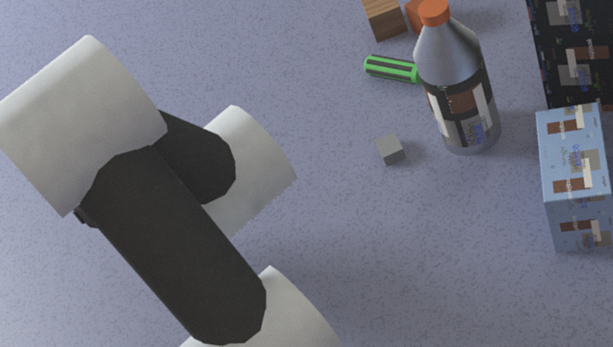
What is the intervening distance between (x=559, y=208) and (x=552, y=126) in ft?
0.300

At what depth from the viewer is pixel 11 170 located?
125.2 centimetres

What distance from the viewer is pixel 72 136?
59.8 centimetres

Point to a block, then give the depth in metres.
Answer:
[390,149], 1.015 metres

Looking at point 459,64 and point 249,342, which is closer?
point 249,342

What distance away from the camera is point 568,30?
89.1cm

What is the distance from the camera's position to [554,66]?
0.935 meters

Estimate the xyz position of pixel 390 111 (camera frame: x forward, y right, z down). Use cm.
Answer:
(107.6, 10.1, -7.4)

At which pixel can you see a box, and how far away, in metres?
[575,177], 0.824 metres

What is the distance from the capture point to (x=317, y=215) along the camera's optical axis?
1012 millimetres

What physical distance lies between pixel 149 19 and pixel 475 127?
0.618 m

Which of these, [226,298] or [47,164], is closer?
[47,164]

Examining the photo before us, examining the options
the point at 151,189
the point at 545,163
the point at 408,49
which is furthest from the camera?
the point at 408,49

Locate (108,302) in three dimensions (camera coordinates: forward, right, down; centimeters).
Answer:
(103.4, -22.7, 14.8)

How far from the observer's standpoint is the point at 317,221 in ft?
3.300

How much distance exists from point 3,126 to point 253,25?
28.19 inches

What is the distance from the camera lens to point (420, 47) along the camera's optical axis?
35.72 inches

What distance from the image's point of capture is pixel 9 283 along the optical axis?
111.0 centimetres

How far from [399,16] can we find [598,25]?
12.43 inches
